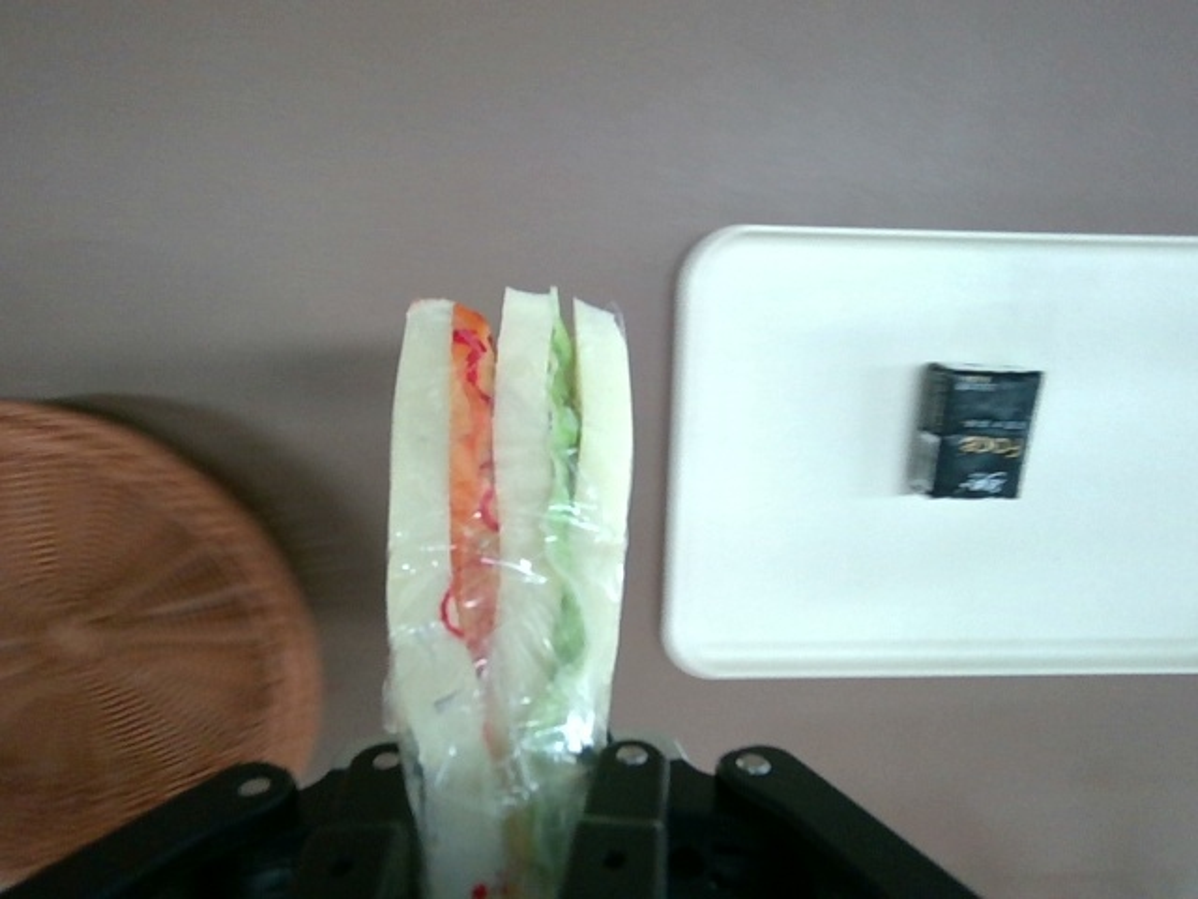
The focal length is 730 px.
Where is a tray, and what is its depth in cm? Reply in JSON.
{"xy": [803, 486], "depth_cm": 42.7}
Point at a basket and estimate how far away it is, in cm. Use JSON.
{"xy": [131, 620], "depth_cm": 42.0}
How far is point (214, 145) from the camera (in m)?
0.369
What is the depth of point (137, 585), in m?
0.413
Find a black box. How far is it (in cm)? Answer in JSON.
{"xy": [978, 431], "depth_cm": 39.2}
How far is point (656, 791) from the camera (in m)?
0.100
